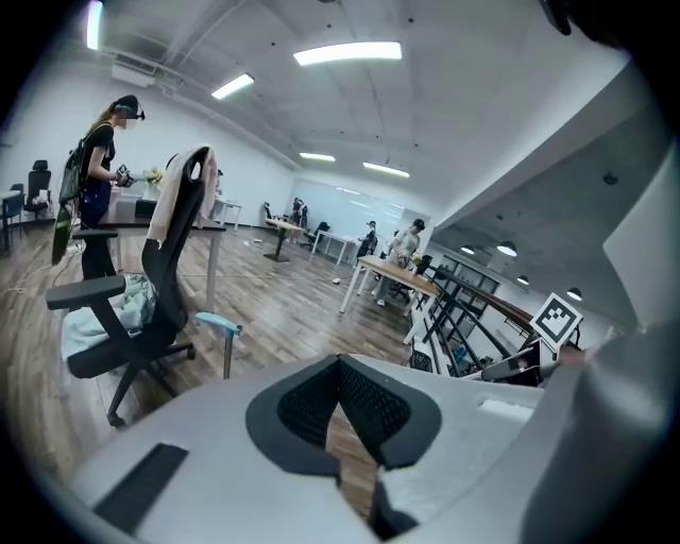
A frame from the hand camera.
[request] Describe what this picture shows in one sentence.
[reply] A fisheye view of a bright room with a wood-look floor, where people stand near tables and a black office chair has a pale cloth draped over its back.
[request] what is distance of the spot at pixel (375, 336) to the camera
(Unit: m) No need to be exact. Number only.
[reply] 1.8
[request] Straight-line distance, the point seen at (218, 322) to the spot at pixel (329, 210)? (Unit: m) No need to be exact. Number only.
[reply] 5.6
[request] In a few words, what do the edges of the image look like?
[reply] Dark and curved, with fisheye distortion
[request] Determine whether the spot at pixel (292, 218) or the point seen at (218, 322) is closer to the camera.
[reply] point seen at (218, 322)
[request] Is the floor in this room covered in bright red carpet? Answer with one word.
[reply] No
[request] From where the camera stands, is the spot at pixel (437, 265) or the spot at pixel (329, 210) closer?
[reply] spot at pixel (329, 210)
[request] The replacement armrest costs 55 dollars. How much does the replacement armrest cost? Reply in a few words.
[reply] 55 dollars
